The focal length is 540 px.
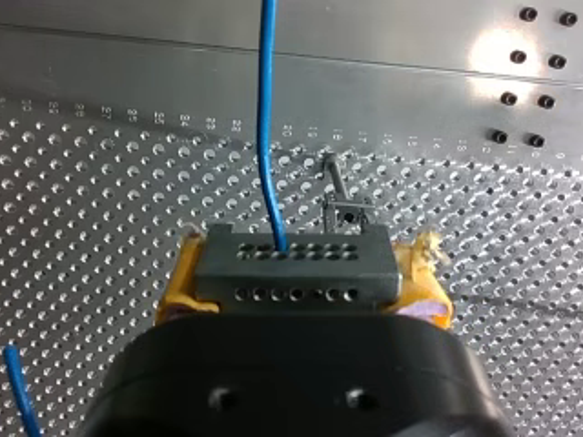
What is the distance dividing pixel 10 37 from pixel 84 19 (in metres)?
0.06

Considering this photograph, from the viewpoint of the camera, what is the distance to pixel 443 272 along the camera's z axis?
18.78 inches

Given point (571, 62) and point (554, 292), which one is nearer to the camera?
point (571, 62)

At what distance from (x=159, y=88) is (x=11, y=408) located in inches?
13.55

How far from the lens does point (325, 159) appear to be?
0.44m

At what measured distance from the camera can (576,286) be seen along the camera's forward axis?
483 mm

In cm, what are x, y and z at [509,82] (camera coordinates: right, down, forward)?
(16.6, -10.4, 41.9)

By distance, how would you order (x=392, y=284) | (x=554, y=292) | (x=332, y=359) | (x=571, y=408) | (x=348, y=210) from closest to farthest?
(x=332, y=359) → (x=392, y=284) → (x=348, y=210) → (x=554, y=292) → (x=571, y=408)

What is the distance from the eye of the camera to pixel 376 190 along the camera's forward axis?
0.45 m

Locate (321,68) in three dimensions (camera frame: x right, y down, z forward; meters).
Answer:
(0.023, -0.113, 0.413)

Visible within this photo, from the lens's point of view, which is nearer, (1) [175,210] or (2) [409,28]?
(2) [409,28]

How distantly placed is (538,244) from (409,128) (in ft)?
0.51

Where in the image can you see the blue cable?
(266, 117)

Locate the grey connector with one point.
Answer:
[294,266]

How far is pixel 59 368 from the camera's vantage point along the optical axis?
0.51 metres

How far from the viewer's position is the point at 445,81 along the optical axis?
417 millimetres

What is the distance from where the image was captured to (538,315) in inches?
19.47

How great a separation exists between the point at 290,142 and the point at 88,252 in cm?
19.6

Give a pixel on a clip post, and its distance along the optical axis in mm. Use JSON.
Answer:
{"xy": [343, 206], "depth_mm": 331}

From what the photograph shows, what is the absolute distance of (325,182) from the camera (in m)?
0.45
